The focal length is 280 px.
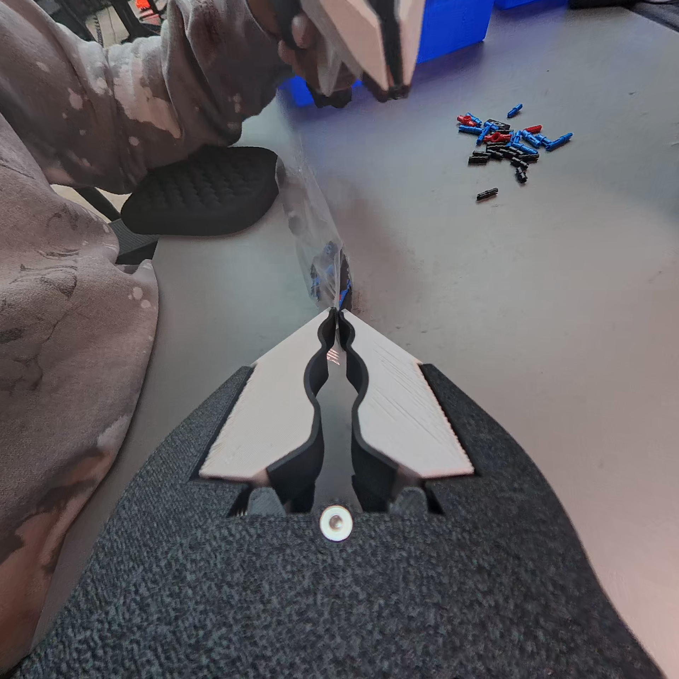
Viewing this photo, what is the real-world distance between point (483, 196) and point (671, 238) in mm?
124

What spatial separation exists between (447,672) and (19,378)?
22.3cm

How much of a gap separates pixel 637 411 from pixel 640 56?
39.7cm

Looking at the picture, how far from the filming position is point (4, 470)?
14.5 centimetres

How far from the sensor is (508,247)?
213mm

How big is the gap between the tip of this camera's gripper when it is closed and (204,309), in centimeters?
14.5

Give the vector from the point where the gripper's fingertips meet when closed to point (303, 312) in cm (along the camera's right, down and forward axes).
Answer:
(-2.8, -0.6, 6.8)

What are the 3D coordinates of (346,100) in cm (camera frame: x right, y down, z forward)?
(0.7, -22.9, 27.3)

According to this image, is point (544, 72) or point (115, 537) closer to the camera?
point (115, 537)

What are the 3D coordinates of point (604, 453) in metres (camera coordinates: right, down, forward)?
(0.131, 0.056, 0.141)

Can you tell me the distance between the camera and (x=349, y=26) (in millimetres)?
131

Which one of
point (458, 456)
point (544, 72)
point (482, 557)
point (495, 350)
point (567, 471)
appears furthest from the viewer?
point (544, 72)

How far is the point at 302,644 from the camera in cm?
3.9

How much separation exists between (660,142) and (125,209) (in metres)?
0.508

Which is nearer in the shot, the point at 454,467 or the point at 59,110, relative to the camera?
the point at 454,467

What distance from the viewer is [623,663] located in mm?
40

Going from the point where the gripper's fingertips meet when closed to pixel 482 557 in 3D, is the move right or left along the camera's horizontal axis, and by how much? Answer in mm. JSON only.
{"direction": "right", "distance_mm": 24}

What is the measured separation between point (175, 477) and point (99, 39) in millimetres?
5478

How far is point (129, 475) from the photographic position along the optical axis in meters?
0.181

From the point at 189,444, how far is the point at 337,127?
399mm

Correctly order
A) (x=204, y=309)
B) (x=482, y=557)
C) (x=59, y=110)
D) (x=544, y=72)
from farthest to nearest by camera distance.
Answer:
1. (x=544, y=72)
2. (x=59, y=110)
3. (x=204, y=309)
4. (x=482, y=557)

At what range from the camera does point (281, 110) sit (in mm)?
397

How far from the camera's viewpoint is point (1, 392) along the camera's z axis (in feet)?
0.489

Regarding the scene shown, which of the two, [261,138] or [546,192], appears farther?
[261,138]

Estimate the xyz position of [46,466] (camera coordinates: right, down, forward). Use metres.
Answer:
(-0.160, 0.069, 0.155)

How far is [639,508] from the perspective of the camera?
12.8cm

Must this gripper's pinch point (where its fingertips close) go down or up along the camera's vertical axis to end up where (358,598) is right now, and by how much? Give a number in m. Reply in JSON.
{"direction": "down", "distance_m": 0.053}
